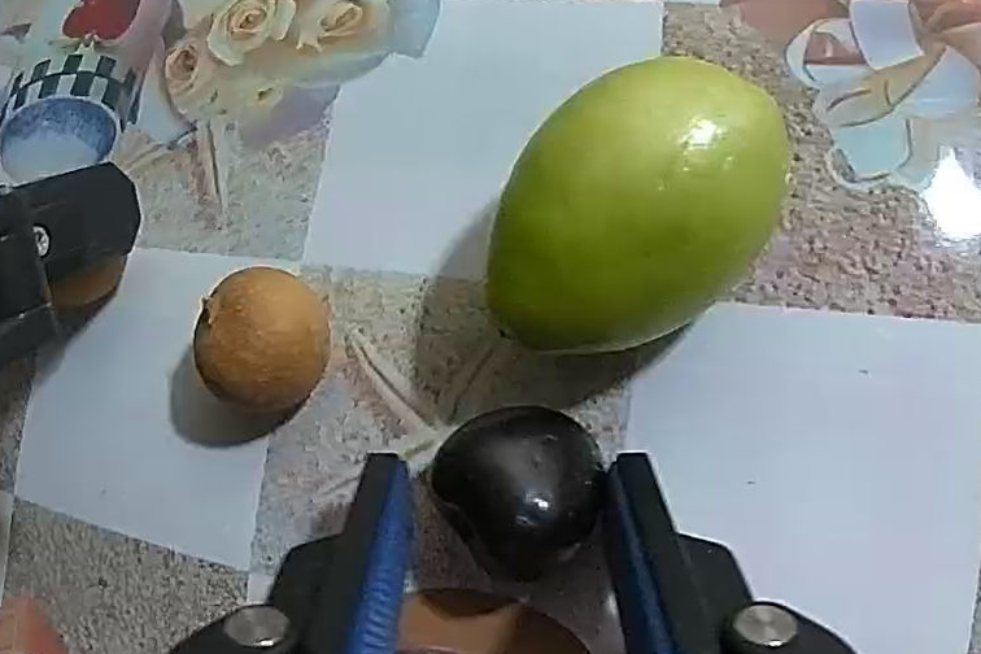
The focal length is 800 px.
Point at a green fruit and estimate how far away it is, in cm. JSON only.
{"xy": [642, 197], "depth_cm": 10.8}
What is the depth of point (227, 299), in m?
0.133
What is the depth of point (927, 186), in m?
0.134
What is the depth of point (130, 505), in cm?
15.0
